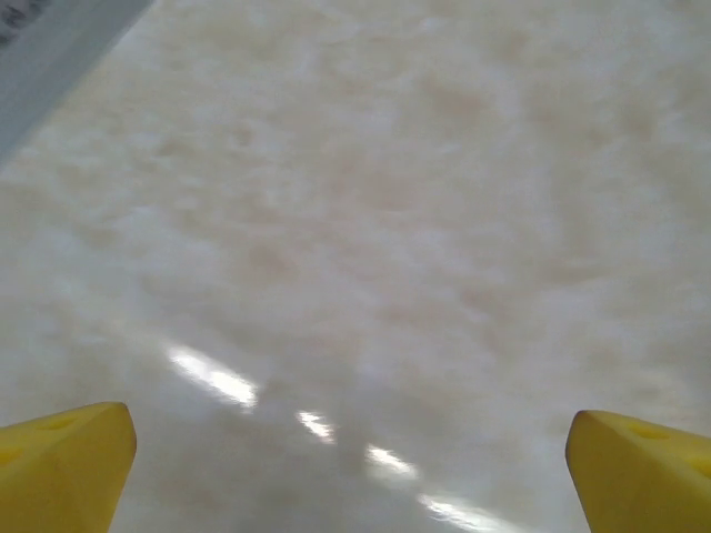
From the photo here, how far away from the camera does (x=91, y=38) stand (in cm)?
30.8

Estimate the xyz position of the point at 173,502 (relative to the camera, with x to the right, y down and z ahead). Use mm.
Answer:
(-88, 117, 218)

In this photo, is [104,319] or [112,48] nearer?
[104,319]

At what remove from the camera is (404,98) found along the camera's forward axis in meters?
0.307

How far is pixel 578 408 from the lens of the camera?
0.264 m

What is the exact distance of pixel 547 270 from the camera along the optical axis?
0.287 meters

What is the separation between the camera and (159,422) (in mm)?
226

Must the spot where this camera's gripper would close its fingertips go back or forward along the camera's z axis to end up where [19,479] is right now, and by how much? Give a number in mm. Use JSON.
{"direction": "back", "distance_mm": 30}

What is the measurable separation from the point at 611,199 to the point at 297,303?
9.32 inches

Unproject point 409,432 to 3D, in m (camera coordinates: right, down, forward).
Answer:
(0.034, 0.091, 0.245)

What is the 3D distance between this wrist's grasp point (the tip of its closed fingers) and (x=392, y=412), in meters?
0.162

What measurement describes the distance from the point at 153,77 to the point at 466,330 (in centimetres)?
25.6

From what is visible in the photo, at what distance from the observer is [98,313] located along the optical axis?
0.237m

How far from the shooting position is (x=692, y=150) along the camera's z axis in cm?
33.6

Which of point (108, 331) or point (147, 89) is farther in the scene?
point (147, 89)

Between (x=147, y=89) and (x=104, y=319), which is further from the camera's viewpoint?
(x=147, y=89)

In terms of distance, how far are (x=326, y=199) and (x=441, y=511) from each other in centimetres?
19.2

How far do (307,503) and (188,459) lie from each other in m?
0.066

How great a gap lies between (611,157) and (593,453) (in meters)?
0.303

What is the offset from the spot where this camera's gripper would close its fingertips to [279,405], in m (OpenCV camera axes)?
(-0.038, 0.040, 0.145)

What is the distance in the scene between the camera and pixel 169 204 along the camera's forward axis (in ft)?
0.852

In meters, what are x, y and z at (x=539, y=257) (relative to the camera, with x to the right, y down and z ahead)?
(0.127, -0.009, 0.289)

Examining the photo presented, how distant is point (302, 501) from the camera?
0.745 feet

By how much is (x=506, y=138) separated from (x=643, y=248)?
124 millimetres

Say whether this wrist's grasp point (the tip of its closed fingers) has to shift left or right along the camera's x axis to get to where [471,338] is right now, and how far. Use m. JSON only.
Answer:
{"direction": "right", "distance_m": 0.074}
